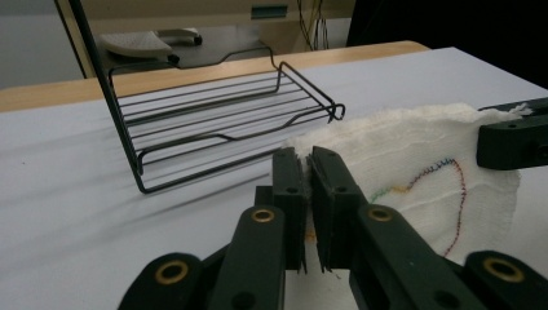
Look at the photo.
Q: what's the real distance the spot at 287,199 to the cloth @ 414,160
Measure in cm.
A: 7.2
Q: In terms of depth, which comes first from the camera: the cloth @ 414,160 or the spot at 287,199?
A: spot at 287,199
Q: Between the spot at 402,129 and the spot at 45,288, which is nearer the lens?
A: spot at 402,129
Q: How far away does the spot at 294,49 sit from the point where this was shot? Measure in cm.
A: 179.5
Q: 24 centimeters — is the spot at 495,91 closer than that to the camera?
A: No.
